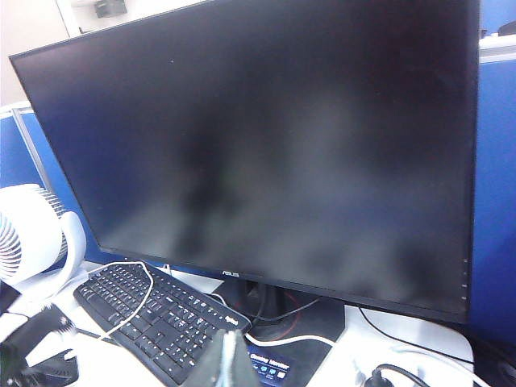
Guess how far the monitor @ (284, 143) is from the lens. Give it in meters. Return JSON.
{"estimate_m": 0.349}
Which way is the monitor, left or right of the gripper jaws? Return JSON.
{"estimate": "right"}
